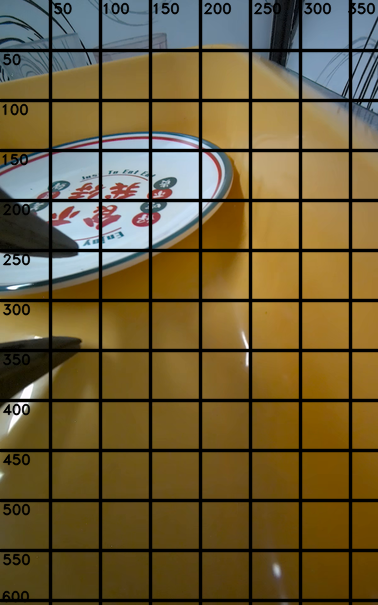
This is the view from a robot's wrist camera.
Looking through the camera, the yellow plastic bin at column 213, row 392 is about eight centimetres away.
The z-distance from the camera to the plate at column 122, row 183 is eighteen centimetres.
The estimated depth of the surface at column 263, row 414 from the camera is seven centimetres.
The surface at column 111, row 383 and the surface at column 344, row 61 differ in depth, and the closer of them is the surface at column 111, row 383.
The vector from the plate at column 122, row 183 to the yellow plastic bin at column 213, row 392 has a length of seventeen centimetres.
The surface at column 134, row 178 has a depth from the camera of eighteen centimetres.
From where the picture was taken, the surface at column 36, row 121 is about twenty centimetres away.
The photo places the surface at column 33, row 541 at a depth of six centimetres.
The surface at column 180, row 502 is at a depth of six centimetres.
